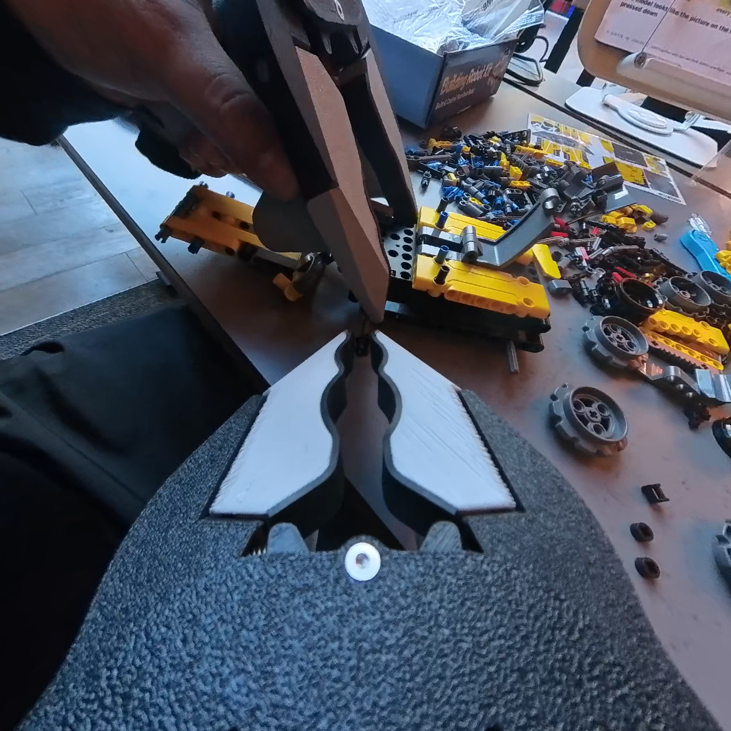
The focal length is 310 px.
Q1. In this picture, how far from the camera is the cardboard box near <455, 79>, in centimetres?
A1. 30.2 cm

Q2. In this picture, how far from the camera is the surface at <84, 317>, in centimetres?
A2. 89.3 cm

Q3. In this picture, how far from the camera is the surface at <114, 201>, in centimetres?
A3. 20.3 cm

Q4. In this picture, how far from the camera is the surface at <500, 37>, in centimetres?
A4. 33.5 cm

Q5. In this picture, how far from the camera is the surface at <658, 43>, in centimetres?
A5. 34.8 cm

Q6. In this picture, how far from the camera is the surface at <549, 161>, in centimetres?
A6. 33.0 cm

